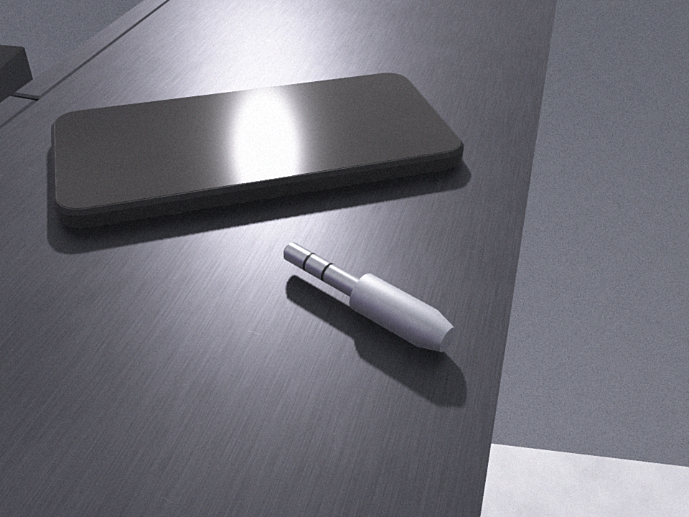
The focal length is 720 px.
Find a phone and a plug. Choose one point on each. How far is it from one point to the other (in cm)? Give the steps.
Phone: pixel (242, 147), depth ≈ 27.2 cm
Plug: pixel (379, 301), depth ≈ 20.5 cm
Gap in the image plane ≈ 7.3 cm
Depth gap = 27.2 - 20.5 = 6.7 cm
Distance = √(gap in the image plane² + depth gap²) = √(7.3² + 6.7²) = 9.9 cm
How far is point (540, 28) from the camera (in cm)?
39.0
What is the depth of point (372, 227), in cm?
24.9
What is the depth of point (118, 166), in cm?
26.0
